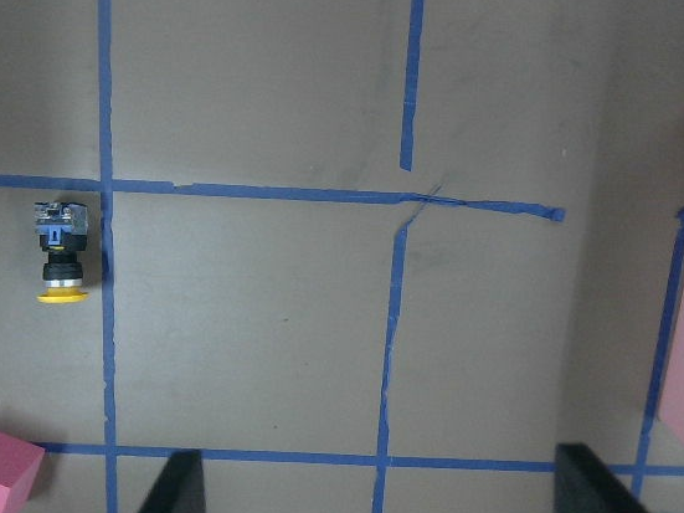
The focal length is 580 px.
- the depth at the surface at (559, 117)? Answer in inches.
- 18.4 inches
- Given 30 inches, is the surface at (135, 185) nearer the camera than that? Write 1 for yes and 0 for no.
- 1
- Give me the depth of the surface at (188, 157). Answer in inches.
- 18.3 inches
- Can you tell how far the surface at (513, 275) is from the camera? Answer in inches.
- 19.3 inches
- Depth of the surface at (253, 263) from the viewer? Answer in inches.
- 19.0 inches
- What is the distance between the camera and the surface at (174, 4)? Answer in inches.
- 17.4 inches
